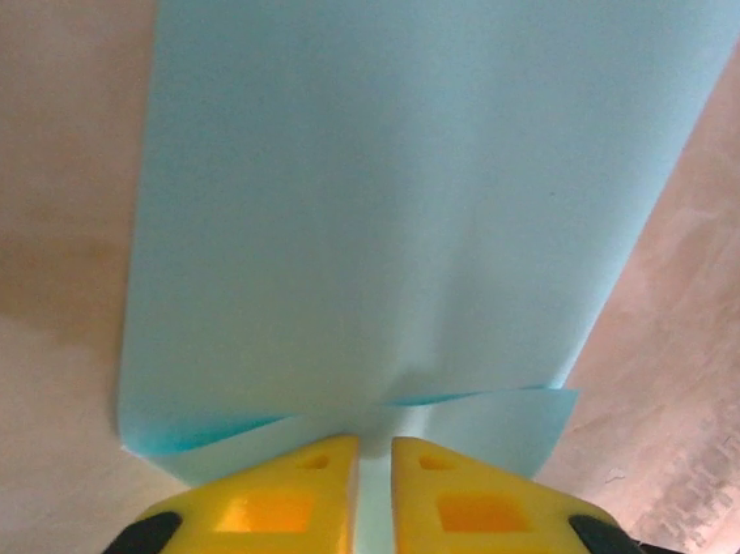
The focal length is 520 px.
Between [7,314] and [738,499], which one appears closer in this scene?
[7,314]

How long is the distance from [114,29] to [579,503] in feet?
0.25

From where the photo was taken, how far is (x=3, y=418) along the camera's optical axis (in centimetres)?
5.7

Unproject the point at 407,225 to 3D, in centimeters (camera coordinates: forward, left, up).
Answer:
(7.6, -0.5, 0.8)

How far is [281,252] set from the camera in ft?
0.22

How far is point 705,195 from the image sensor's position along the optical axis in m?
0.12

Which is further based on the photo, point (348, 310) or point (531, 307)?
point (531, 307)

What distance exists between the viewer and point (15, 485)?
6.2cm

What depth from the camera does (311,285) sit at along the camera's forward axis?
72mm

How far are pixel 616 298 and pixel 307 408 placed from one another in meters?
0.08

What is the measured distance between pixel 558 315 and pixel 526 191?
3.6cm

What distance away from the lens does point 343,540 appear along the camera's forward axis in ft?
0.22

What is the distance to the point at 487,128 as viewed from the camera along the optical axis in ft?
0.25

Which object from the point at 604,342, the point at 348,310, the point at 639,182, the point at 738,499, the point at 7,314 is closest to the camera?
the point at 7,314

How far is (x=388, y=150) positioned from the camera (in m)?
0.07

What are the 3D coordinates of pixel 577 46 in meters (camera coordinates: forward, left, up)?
(0.077, -0.031, 0.035)

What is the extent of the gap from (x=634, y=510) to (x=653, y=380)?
9.7 centimetres

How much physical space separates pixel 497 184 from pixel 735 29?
0.06 metres

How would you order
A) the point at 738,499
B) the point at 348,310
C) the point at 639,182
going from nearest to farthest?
the point at 348,310 → the point at 639,182 → the point at 738,499

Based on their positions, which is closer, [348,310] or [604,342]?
[348,310]

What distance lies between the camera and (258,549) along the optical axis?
2.29 inches

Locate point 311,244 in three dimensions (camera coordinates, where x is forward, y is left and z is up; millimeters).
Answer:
(68, 8, 4)
